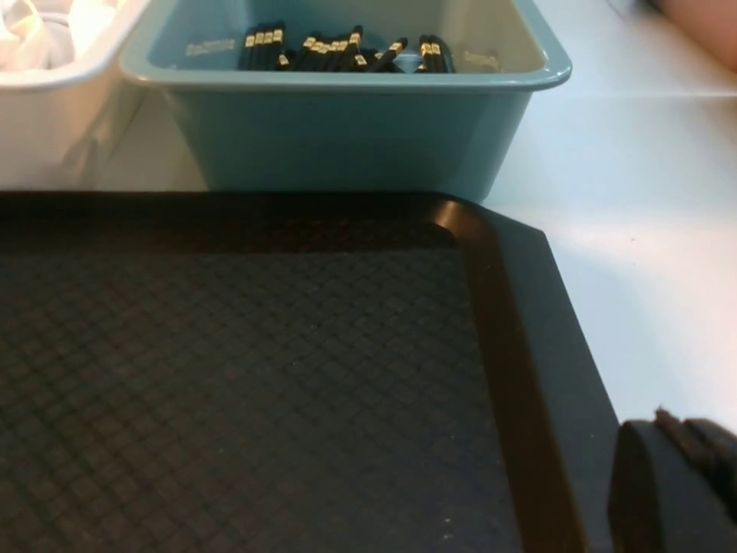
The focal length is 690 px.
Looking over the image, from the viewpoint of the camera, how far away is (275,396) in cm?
29.3

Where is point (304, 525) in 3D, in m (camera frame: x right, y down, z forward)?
(-0.022, 0.087, 0.245)

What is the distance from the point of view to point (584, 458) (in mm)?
229

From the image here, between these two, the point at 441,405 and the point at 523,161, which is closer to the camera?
the point at 441,405

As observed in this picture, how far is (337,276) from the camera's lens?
35.5 cm

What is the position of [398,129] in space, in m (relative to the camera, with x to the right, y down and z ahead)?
(0.016, -0.076, 0.362)

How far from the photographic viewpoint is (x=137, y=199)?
1.301 feet

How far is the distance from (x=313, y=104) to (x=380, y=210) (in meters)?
0.074

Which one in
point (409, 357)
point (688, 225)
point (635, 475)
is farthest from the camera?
point (688, 225)

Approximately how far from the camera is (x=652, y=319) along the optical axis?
0.330 meters

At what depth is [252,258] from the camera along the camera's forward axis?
0.370 m

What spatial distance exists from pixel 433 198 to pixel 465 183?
0.083 ft

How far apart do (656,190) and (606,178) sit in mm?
30

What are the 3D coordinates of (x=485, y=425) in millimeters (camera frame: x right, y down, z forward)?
(47, 60, 276)

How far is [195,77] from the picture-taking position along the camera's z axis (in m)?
0.337

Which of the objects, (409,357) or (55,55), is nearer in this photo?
(409,357)

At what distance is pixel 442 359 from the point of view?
0.307 m

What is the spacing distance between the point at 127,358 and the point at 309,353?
79mm

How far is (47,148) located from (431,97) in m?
0.201

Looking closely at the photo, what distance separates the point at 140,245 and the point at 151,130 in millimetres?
134

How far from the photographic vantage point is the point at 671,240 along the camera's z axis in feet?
1.246

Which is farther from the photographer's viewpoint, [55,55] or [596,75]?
[596,75]

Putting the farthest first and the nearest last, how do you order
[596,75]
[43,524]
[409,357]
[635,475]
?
[596,75] > [409,357] > [43,524] > [635,475]
